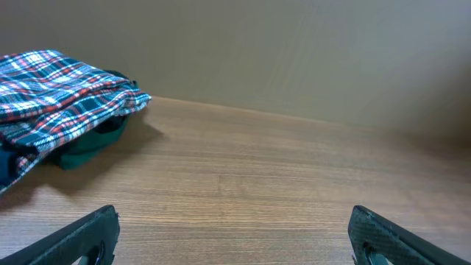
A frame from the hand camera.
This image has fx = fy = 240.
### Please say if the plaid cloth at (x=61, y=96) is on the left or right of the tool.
Left

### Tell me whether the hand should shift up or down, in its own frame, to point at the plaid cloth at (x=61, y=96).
Down

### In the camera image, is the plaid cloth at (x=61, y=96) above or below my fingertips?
Above

